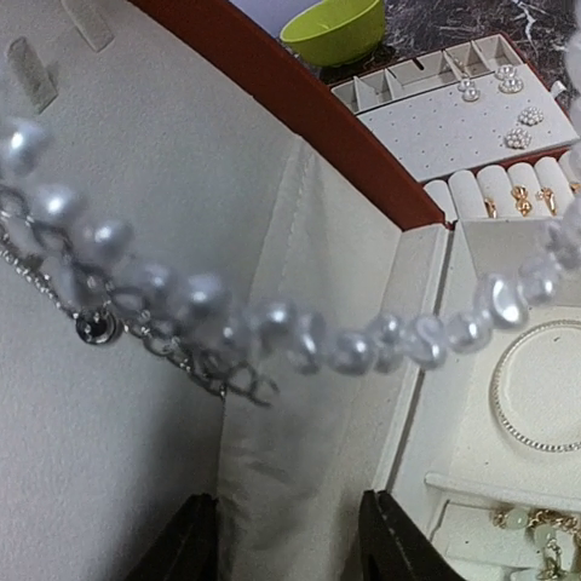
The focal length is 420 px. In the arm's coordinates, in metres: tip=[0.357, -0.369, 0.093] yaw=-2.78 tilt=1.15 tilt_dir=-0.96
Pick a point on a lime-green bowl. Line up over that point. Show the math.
Lime-green bowl: at (334, 33)
Where the gripper would land: (290, 512)
Offset right in the picture ≈ 0.040 m
Offset up in the picture ≈ 0.370 m
Picture right, in the arm's axes = (cos(yaw), sin(yaw)) = (cos(-2.78), sin(-2.78)) = (-0.935, -0.354)
Picture up, in the arm's axes = (-sin(yaw), cos(yaw)) = (0.354, -0.935)
Move = offset right × picture right + offset up × picture up = 0.040 × (-0.935, -0.354) + 0.370 × (0.354, -0.935) = (0.094, -0.360) m
Goal = tip + move = (0.357, -0.369) + (0.094, -0.360) = (0.451, -0.729) m
Distance to move = √(0.094² + (-0.360)²) = 0.372 m
Lined up before moving (within 0.02 m)? 0.372 ≥ 0.02, so no
